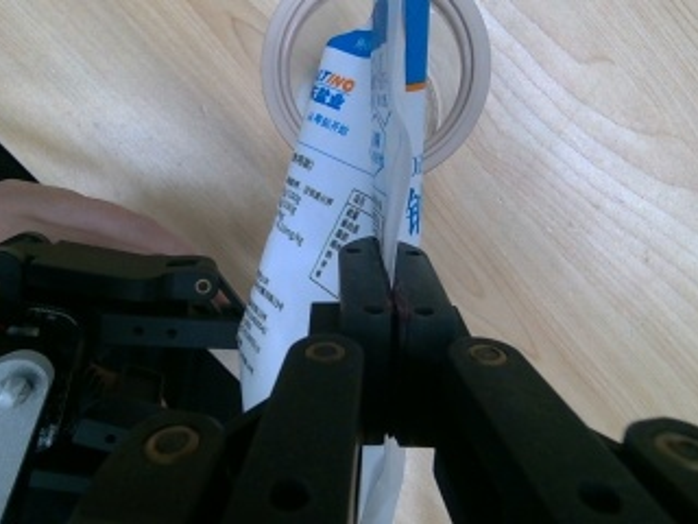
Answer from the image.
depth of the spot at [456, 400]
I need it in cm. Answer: Maybe 7.1 cm.
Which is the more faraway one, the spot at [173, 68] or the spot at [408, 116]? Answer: It would be the spot at [173, 68].
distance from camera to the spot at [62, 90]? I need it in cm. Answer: About 25.5 cm.
